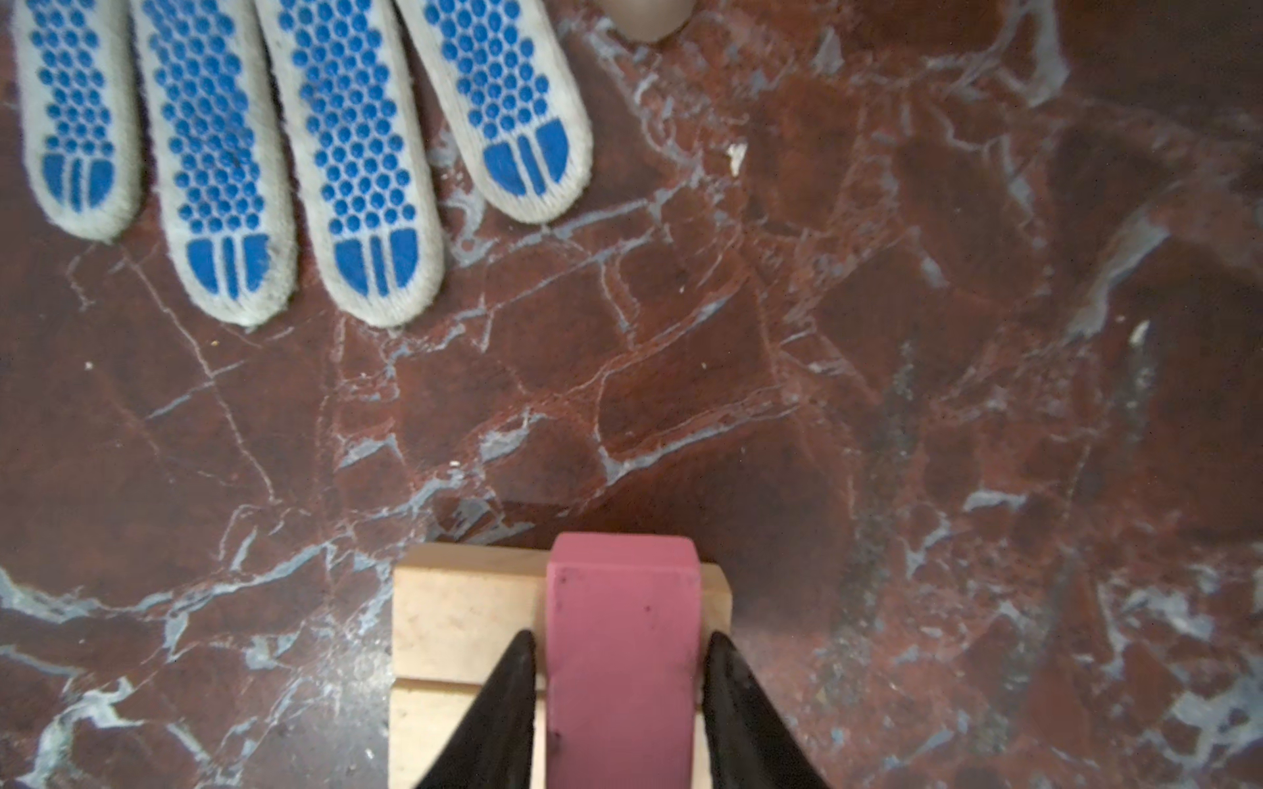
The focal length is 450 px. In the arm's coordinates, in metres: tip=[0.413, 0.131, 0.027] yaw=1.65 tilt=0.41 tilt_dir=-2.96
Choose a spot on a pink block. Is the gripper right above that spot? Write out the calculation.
Pink block: pixel (622, 649)
Where the gripper would land: (610, 653)
Error right in the image: about 0.004 m
Error up in the image: about 0.007 m
Image right, in the arm's axes = (cos(yaw), sin(yaw)) = (cos(1.65), sin(1.65)) = (-0.079, 0.997)
Image up, in the arm's axes = (-sin(yaw), cos(yaw)) = (-0.997, -0.079)
Move = error right * image right + error up * image up = 0.004 * (-0.079, 0.997) + 0.007 * (-0.997, -0.079) = (-0.007, 0.003) m
New position = tip + move = (0.413, 0.131) + (-0.007, 0.003) = (0.406, 0.134) m
Distance to move = sqrt((-0.007)^2 + 0.003^2) = 0.008 m
Lined up (within 0.02 m)? 0.008 < 0.02, so yes
